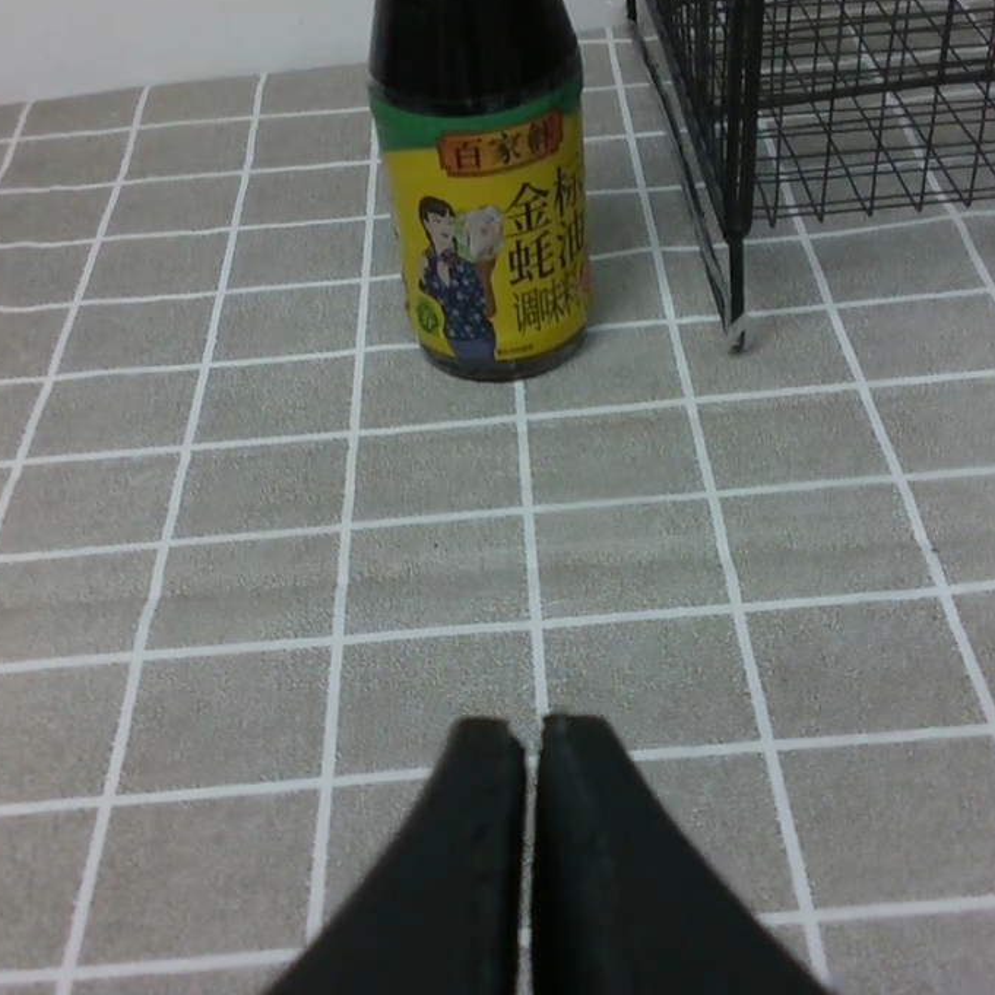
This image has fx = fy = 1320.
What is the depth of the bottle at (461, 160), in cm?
35.3
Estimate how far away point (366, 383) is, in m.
0.395
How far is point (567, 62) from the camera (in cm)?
34.1
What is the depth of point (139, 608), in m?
0.334
